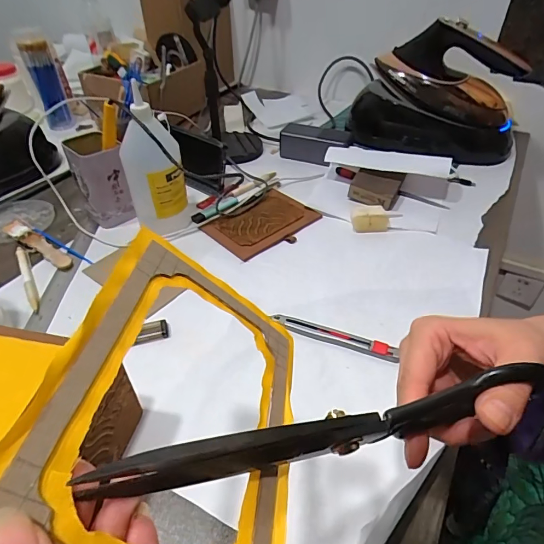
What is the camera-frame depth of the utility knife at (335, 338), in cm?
42.5
